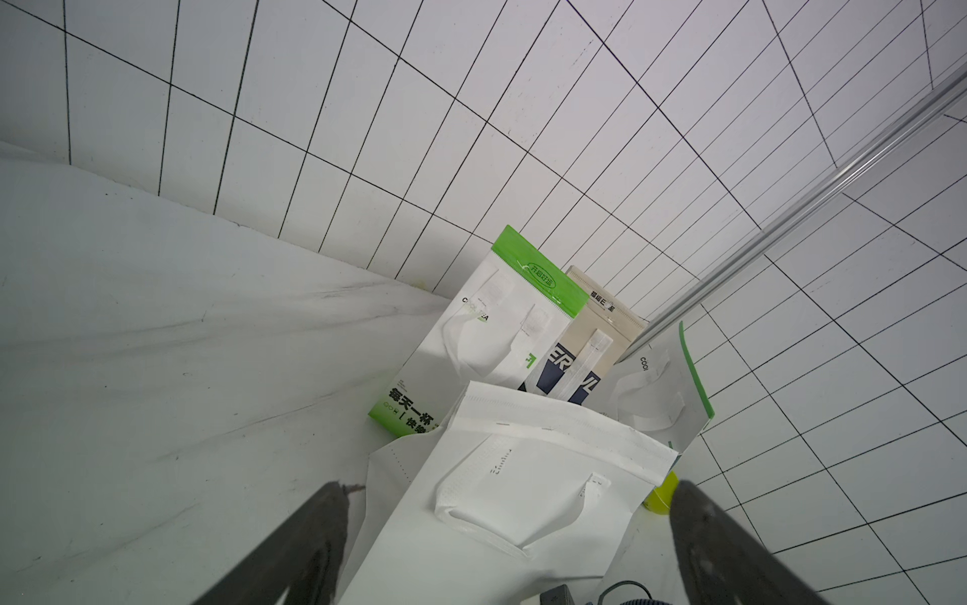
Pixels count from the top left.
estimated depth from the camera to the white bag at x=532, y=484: 279 millimeters
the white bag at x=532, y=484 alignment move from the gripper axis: 26 millimeters to the right / 161 millimeters down
